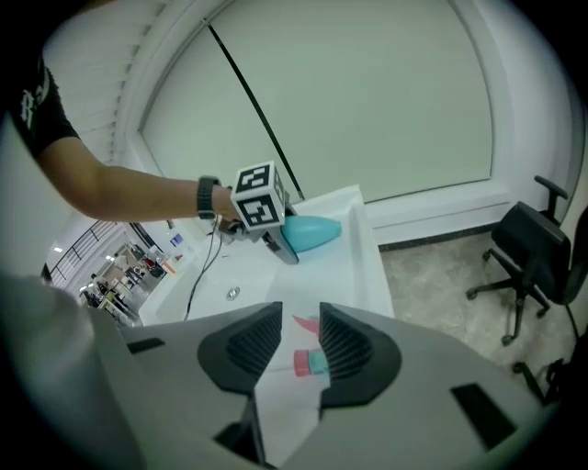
Between the spot at pixel x=388, y=142 and the spot at pixel x=291, y=143, the one more in the foreground is the spot at pixel x=388, y=142.
Between the spot at pixel x=295, y=143 and the spot at pixel x=322, y=186, the one more in the foreground is the spot at pixel x=295, y=143.
Between the spot at pixel x=263, y=154 and the spot at pixel x=272, y=115, the one more in the foreground is the spot at pixel x=272, y=115.
Measured point to point, the spot at pixel x=315, y=159 and the spot at pixel x=272, y=115 are 47.6 centimeters apart.
